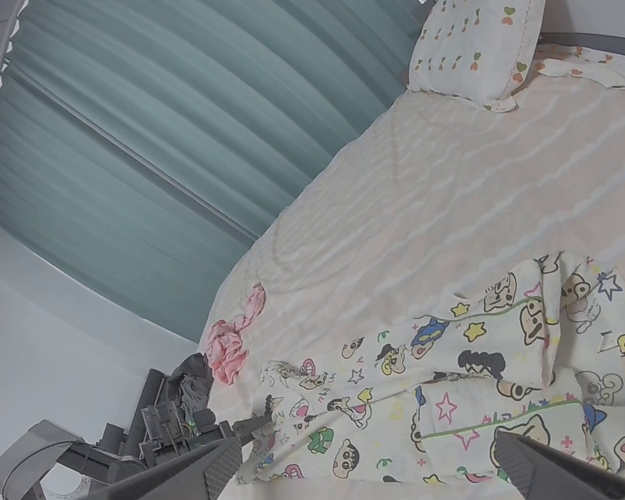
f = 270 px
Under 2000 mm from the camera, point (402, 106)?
Yes.

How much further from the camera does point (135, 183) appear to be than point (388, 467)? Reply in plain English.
Close to 1512 mm.

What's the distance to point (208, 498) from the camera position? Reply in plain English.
Around 59 mm.

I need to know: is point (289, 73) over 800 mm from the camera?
Yes.

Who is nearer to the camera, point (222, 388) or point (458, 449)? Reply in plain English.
Point (458, 449) is closer.

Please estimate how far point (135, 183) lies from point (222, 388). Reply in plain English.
Estimated: 1605 mm.

